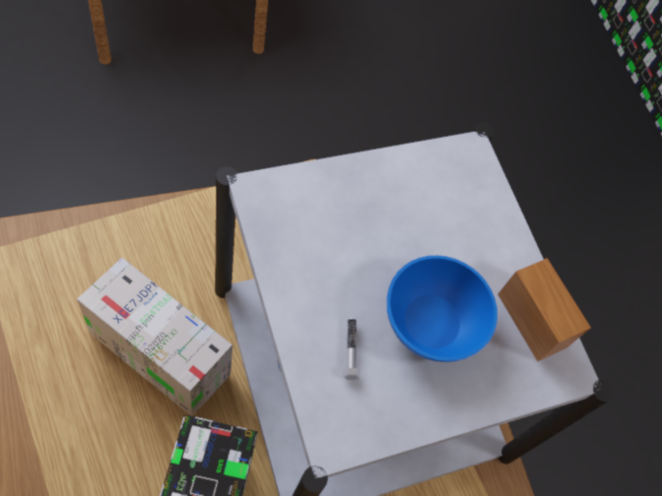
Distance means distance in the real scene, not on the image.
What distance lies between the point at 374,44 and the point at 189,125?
1.840 ft

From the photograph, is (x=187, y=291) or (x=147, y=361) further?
(x=187, y=291)

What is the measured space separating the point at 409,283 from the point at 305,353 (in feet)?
0.351

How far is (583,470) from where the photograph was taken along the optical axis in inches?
63.88

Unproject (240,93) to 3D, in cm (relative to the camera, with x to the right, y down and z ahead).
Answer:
(-22.5, -38.5, 195.0)

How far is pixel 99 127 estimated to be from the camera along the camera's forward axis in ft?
6.066

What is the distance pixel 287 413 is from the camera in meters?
0.860

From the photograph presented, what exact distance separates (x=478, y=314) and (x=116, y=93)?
1.464m

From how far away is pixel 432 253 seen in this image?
699 mm

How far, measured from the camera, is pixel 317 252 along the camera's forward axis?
0.684 meters

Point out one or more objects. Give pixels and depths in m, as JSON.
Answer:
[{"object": "block", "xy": [543, 309], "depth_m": 0.633}, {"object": "bowl", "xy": [441, 308], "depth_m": 0.671}, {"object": "box", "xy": [157, 336], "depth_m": 0.795}, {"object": "bolt", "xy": [352, 352], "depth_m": 0.635}]

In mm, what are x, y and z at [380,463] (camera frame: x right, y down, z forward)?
(55, 236, 848)

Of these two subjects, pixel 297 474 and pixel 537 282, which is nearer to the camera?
pixel 537 282

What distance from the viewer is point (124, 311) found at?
802 millimetres

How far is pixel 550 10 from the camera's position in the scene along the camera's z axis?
224.5 cm

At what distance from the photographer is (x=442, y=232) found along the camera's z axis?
0.711 meters

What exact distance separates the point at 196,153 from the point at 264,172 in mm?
1178
